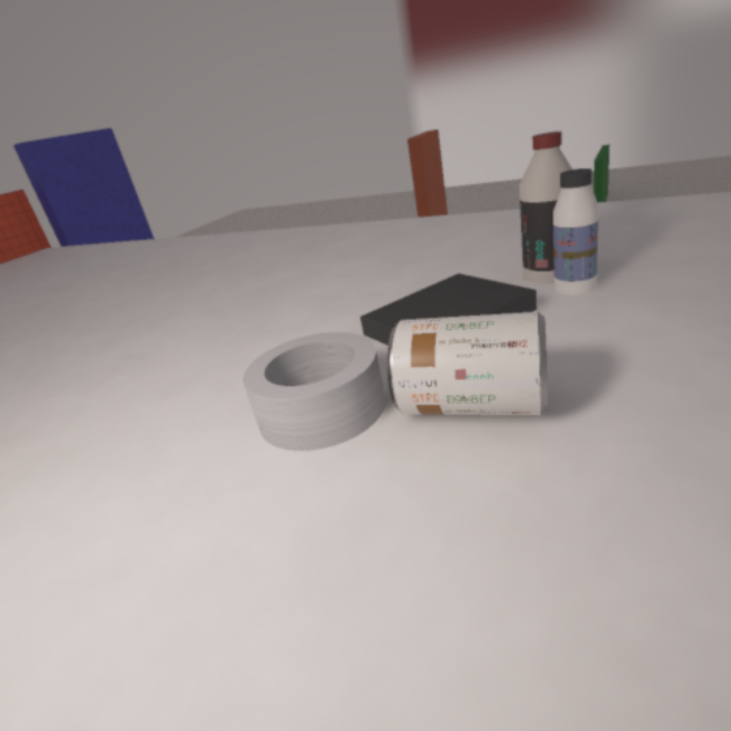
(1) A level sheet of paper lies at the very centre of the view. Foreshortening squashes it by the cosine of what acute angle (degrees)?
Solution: 63°
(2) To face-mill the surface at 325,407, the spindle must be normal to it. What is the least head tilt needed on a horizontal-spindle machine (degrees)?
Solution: 0°
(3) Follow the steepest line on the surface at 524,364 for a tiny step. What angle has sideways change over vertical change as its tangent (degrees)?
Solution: 28°
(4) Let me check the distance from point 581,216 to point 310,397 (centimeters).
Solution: 34.2 cm
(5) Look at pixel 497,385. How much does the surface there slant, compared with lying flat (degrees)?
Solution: 84°
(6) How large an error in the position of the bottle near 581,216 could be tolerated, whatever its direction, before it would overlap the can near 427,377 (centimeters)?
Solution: 18.3 cm
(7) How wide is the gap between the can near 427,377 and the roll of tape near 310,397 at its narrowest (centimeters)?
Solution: 1.8 cm
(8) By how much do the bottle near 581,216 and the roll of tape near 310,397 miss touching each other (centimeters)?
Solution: 25.0 cm
